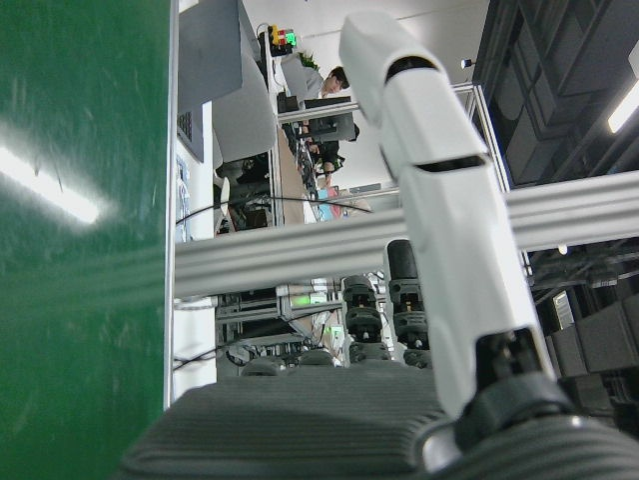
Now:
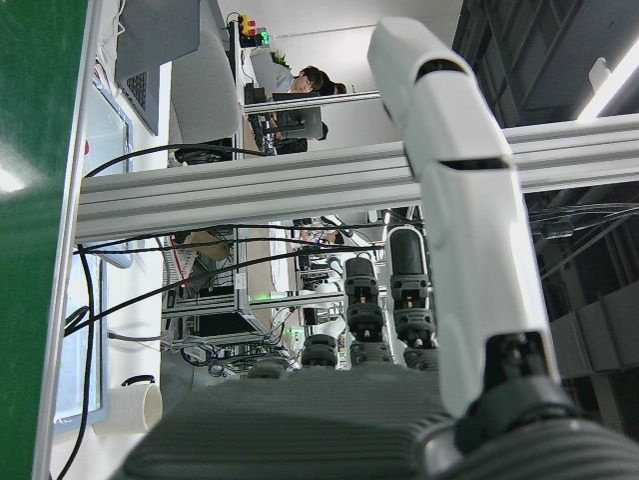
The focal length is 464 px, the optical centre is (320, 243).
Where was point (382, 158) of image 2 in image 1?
hidden
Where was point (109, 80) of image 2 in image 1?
hidden
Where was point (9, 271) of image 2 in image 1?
[139, 374]
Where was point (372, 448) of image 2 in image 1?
on the gripper
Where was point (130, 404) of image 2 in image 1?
hidden
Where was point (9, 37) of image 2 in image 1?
[124, 175]
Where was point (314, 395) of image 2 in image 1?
on the gripper
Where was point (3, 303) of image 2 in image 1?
[137, 402]
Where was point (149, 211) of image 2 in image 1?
[221, 274]
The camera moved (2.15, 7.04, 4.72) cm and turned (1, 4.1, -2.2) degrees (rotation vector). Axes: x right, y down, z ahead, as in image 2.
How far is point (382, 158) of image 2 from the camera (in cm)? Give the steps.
Same point in image 1: hidden, so can't triangulate
Estimated depth ≈ 46.1 cm
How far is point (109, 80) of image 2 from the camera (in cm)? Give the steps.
Same point in image 1: hidden, so can't triangulate
Estimated depth ≈ 95.5 cm
